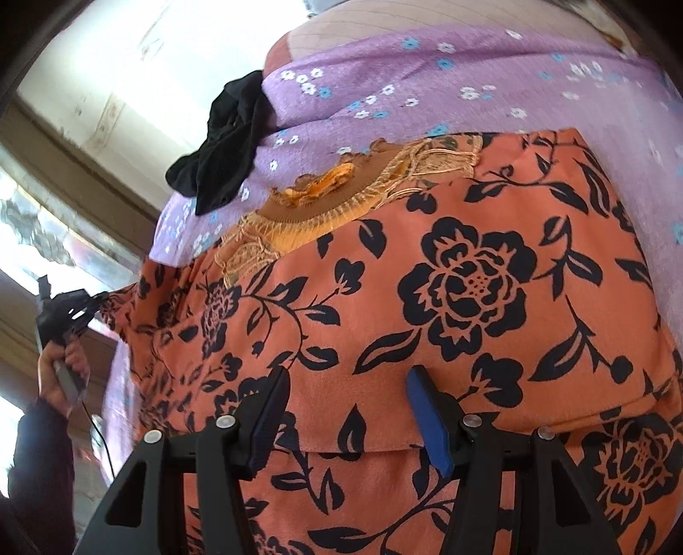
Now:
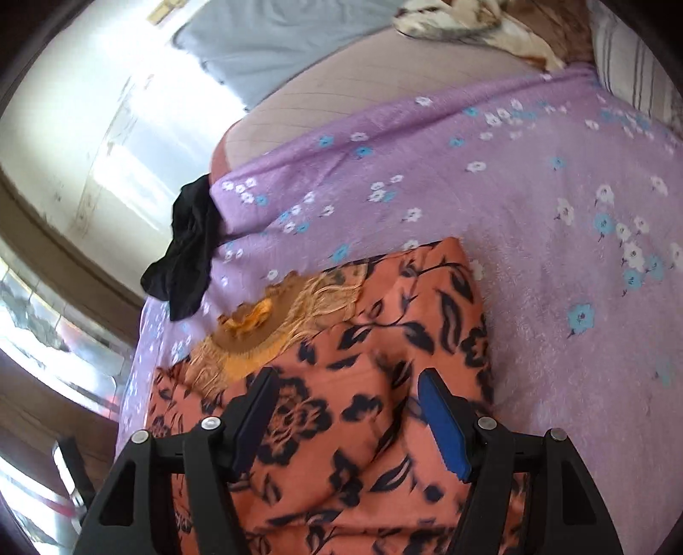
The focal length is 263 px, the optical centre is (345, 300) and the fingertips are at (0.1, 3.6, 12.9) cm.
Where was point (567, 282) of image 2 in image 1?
[666, 203]
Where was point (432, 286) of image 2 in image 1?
[571, 157]
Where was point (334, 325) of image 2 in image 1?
[453, 181]
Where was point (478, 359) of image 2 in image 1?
[630, 226]
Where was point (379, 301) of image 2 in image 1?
[507, 166]
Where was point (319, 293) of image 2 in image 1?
[426, 155]
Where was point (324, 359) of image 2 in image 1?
[445, 209]
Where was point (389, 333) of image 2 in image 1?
[530, 191]
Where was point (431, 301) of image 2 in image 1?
[574, 169]
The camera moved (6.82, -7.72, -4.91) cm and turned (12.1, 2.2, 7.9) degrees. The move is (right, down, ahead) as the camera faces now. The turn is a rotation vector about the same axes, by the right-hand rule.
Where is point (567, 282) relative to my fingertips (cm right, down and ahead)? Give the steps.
Match in image 1: (666, 203)
Lens distortion: too large to triangulate
Depth ≈ 13.6 cm
Right of the camera ≈ 15.7 cm
Down from the camera ≈ -1.3 cm
From the fingertips = (right, down, depth) − fingertips = (15.7, -1.3, 13.6) − (0.1, 3.6, 12.9) = (15.6, -4.9, 0.7) cm
Between the fingers? no
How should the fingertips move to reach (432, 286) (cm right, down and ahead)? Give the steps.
Match in image 1: (571, 157)
Lens distortion: too large to triangulate
Depth ≈ 17.5 cm
Right of the camera ≈ 6.0 cm
Down from the camera ≈ -1.0 cm
From the fingertips = (right, down, depth) − fingertips = (6.0, -1.0, 17.5) − (0.1, 3.6, 12.9) = (5.9, -4.6, 4.6) cm
Between the fingers? no
